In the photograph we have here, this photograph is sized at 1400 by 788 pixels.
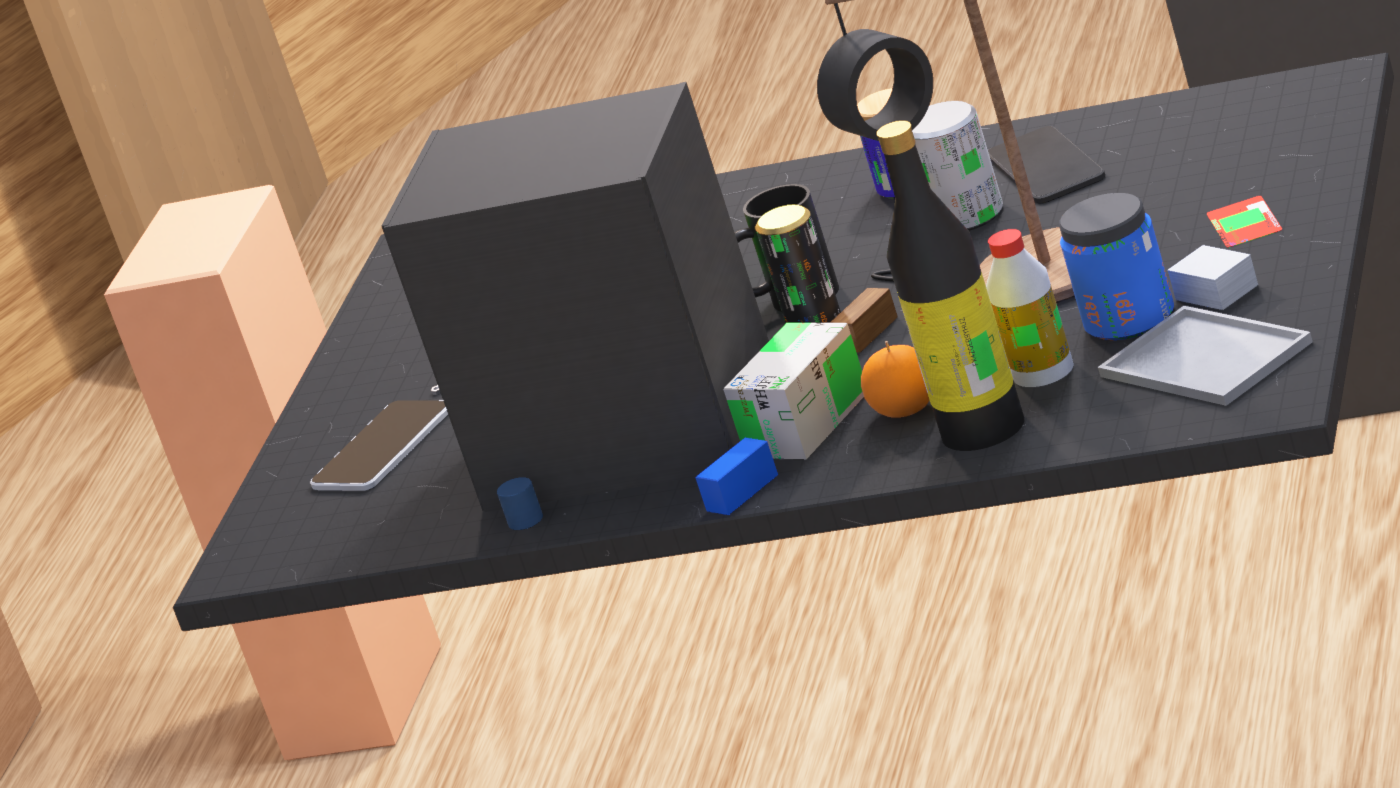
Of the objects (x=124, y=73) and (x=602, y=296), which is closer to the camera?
(x=602, y=296)

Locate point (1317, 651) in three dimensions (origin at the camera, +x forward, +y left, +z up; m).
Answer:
(5.202, -0.694, -0.289)

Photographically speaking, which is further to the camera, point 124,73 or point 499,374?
point 124,73

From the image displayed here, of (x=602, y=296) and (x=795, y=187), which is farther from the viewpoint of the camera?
(x=795, y=187)

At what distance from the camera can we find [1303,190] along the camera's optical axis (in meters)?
4.349

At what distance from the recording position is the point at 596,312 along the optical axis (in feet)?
13.531

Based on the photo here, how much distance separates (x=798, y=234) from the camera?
428.8 cm

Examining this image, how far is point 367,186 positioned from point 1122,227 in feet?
10.625

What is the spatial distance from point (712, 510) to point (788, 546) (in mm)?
1676

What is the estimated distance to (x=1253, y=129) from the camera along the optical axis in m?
4.501

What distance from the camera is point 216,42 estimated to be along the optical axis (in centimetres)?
695.8

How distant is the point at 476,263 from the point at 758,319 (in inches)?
12.64

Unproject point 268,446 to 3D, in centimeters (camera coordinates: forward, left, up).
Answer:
(451.3, 42.1, -5.1)

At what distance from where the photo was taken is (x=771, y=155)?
22.600 ft

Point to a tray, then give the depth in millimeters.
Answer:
[1205, 355], 4104 millimeters

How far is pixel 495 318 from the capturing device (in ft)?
13.604

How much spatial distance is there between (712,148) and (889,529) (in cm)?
135.8

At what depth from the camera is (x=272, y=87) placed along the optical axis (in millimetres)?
7137
